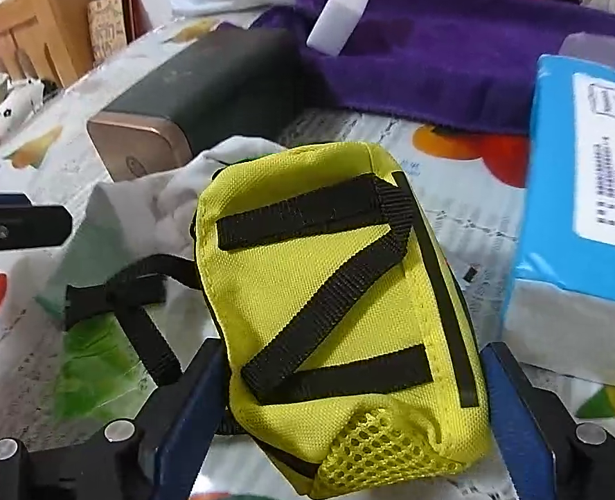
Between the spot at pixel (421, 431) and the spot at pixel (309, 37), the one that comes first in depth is the spot at pixel (421, 431).
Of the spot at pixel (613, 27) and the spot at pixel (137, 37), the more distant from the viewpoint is the spot at pixel (137, 37).
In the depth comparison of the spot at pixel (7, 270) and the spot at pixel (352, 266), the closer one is the spot at pixel (352, 266).
